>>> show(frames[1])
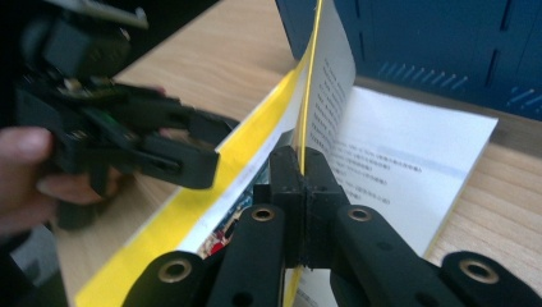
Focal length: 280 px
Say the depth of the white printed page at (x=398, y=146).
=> 6.5 inches
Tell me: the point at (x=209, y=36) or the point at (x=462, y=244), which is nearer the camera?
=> The point at (x=462, y=244)
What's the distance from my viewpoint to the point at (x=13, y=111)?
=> 6.1 inches
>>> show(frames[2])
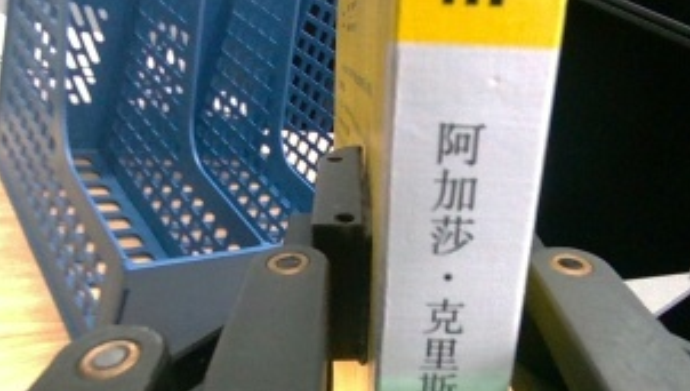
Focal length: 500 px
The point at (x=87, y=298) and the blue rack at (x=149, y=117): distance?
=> 6.9 inches
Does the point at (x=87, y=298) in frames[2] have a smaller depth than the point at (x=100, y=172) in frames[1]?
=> No
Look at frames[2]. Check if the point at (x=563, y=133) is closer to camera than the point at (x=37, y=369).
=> No
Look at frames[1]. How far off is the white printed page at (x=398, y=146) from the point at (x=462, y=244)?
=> 2.4 inches
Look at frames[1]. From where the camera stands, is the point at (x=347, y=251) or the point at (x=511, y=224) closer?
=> The point at (x=347, y=251)
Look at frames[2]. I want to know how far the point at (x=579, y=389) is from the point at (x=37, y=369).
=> 12.0 inches
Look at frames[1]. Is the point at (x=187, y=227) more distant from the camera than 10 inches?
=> No
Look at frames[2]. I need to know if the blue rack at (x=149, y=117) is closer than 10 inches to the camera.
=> No
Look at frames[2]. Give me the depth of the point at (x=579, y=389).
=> 2.3 inches
